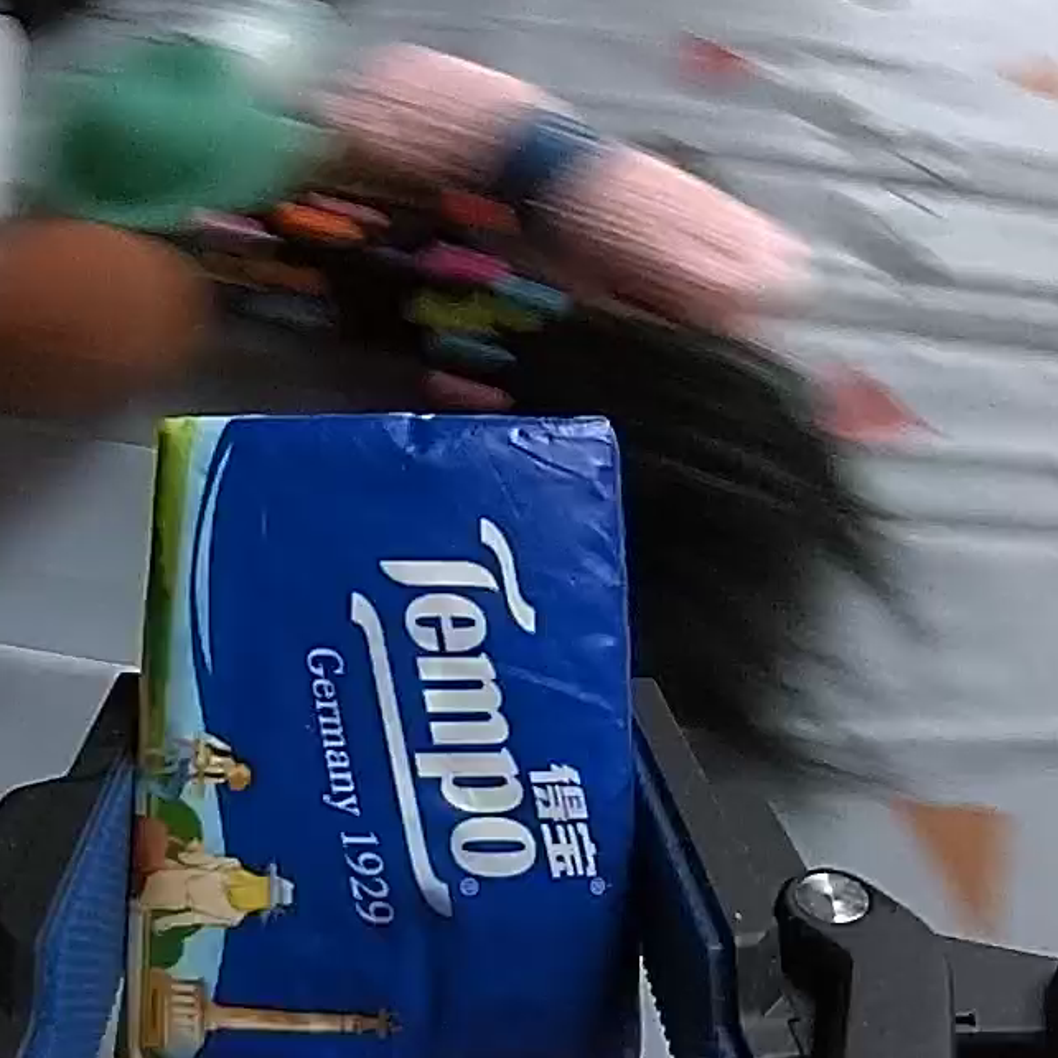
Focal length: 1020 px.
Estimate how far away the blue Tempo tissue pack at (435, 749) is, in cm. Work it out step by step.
Real size ~ 4.9 cm
Endpoints: (142, 749), (631, 749)
Size in the image = 631 - 142 = 489 px
Distance from the camera = focal length * real size / size in the image = 1020 * 4.9 / 489 = 10.2 cm
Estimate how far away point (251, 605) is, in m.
0.103
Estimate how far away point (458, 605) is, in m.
0.102
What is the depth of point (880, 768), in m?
0.181
